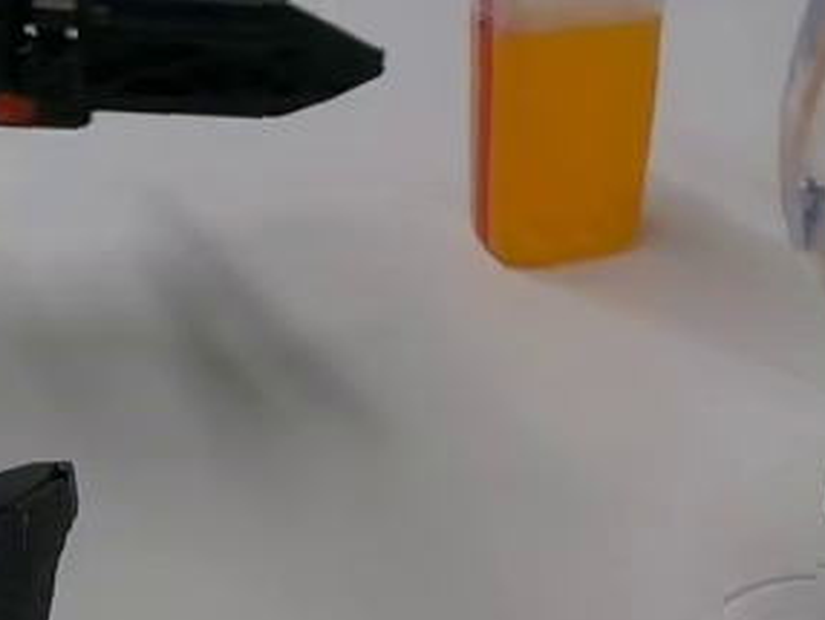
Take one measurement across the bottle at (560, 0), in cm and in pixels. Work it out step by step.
True size ≈ 5.6 cm
Opposite edges: (477, 0), (662, 0)
Size in the image = 662 - 477 = 185 px
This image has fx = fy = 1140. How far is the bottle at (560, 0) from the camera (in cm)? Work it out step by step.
Depth = focal length · true size / size in the image = 1140 · 5.6 / 185 = 34.5 cm
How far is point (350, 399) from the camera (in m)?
0.33
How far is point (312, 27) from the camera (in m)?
0.28
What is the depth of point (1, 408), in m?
0.34
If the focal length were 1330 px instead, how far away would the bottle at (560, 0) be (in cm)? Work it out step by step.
Depth = focal length · true size / size in the image = 1330 · 5.6 / 185 = 40.3 cm
